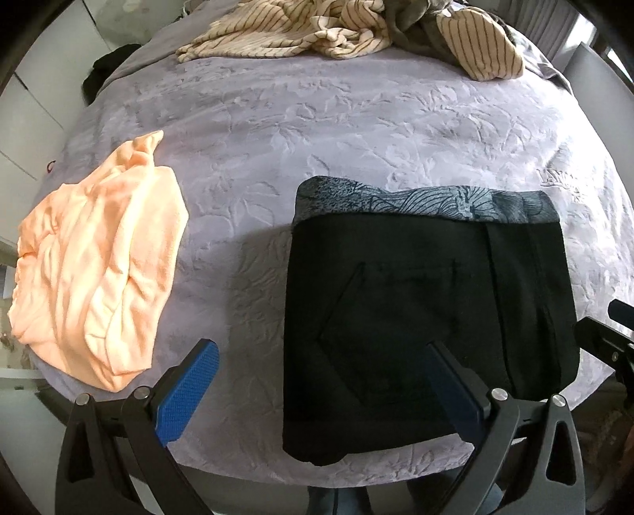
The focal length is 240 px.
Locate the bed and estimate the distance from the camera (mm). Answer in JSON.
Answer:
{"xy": [357, 131], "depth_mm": 265}

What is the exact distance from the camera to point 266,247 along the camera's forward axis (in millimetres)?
227

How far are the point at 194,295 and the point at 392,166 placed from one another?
0.824ft

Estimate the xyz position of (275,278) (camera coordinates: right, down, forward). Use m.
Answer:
(-0.040, 0.008, 0.219)

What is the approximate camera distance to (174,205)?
0.237 meters

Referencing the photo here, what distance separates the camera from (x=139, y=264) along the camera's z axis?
0.713 feet

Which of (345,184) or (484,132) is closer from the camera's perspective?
(345,184)

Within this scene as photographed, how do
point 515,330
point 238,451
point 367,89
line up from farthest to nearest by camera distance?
point 367,89 → point 238,451 → point 515,330

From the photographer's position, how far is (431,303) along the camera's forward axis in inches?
6.46

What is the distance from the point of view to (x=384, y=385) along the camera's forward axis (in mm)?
146

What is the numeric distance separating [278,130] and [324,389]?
0.287 meters

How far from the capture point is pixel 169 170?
26.4 cm

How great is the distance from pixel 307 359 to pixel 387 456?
0.132 m

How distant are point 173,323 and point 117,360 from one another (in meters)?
0.083

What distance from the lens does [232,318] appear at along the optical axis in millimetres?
210

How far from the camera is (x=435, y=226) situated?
0.571 ft

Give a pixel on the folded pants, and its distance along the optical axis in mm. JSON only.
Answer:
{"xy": [428, 317], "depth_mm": 161}

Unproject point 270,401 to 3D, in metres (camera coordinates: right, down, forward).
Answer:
(-0.043, 0.115, 0.190)

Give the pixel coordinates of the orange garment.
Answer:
(99, 266)

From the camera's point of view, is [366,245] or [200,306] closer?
[366,245]
